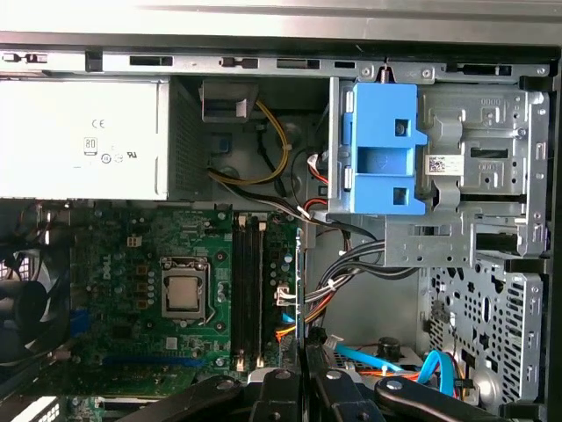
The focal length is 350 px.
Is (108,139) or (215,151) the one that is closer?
(108,139)

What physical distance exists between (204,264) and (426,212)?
0.761 feet

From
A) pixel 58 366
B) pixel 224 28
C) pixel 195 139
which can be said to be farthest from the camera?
pixel 58 366

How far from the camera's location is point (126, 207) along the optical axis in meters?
0.369

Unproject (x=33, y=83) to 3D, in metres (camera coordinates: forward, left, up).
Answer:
(0.224, 0.160, 0.086)

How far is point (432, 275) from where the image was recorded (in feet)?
1.239

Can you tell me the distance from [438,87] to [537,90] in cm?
6.0

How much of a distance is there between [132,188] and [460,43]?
22.5 cm

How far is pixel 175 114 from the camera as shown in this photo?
0.239 meters

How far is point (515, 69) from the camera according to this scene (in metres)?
0.217

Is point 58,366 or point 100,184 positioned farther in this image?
point 58,366

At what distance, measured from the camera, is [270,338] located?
1.187 ft

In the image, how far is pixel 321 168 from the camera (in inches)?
12.34

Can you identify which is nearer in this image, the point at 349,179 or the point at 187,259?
the point at 349,179

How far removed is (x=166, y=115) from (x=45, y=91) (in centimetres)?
8.1

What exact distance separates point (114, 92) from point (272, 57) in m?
0.105

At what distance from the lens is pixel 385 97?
0.214 metres

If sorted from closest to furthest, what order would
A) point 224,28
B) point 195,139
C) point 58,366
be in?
point 224,28, point 195,139, point 58,366

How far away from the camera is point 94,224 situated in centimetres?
36.8

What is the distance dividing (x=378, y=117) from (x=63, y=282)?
304 millimetres

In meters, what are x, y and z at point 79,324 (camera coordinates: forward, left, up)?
(0.359, 0.209, -0.114)

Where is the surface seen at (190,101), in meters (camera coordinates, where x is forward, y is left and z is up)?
(0.282, 0.072, 0.093)

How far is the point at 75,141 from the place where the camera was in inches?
8.88
